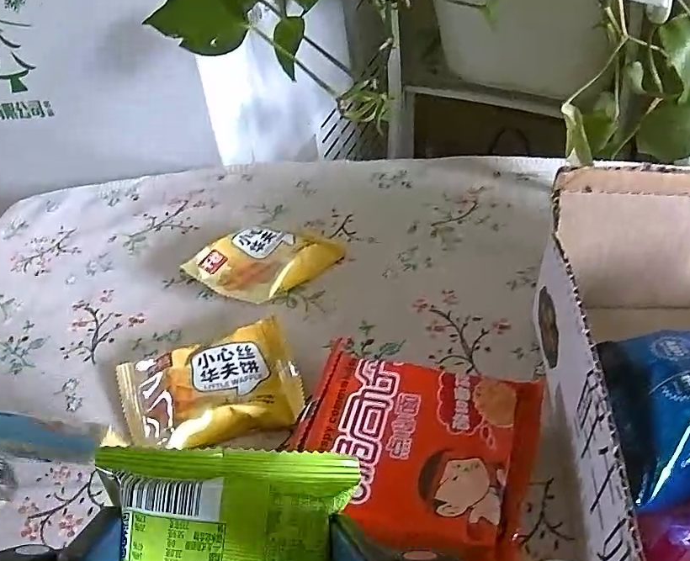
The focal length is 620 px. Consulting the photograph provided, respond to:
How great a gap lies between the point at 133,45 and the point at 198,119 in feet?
0.237

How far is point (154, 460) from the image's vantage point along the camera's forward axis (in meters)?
0.131

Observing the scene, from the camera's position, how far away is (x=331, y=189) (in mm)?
432

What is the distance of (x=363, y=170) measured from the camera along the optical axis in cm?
45.0

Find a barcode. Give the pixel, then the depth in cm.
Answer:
(171, 498), 12.9 cm

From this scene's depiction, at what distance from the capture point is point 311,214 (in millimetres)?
411

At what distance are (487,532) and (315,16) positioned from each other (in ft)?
1.643

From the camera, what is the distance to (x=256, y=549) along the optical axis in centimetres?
12.6

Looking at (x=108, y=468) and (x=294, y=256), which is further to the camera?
(x=294, y=256)

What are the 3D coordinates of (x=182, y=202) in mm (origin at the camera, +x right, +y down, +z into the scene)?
(-114, -57, 435)

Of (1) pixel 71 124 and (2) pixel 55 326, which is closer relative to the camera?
(2) pixel 55 326

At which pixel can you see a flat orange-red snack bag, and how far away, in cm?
[421, 462], 23.0 cm

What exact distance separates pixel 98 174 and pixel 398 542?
0.419 m

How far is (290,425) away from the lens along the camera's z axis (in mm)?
269

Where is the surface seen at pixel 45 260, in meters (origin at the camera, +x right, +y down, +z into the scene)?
(-0.203, -0.019, 0.396)

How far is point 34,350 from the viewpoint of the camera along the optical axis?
0.326m

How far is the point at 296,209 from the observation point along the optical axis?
41.7 cm

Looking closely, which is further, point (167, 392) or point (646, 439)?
point (167, 392)

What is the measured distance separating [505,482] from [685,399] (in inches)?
3.00
